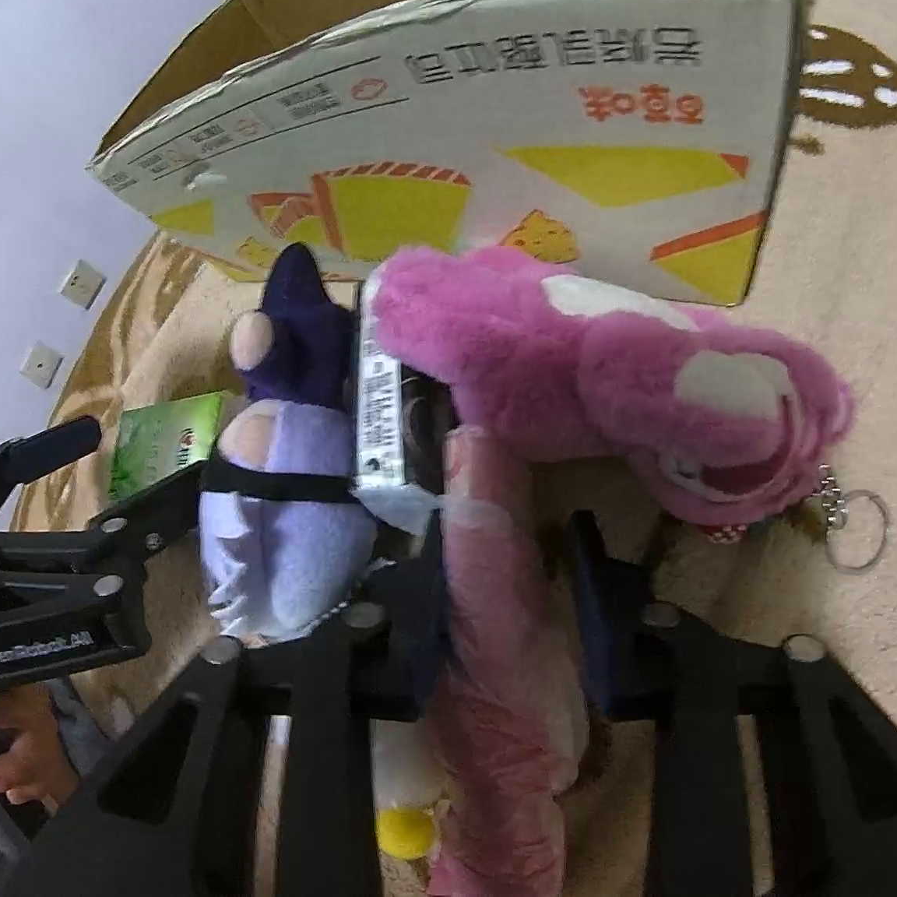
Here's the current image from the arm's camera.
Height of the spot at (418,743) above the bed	4.3 cm
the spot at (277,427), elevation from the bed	5.7 cm
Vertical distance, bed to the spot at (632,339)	5.7 cm
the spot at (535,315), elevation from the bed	5.3 cm
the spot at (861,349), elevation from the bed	0.0 cm
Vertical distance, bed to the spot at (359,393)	4.7 cm
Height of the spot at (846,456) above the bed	0.0 cm
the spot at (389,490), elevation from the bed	4.5 cm
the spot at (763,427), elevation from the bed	5.7 cm
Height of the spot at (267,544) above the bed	5.7 cm
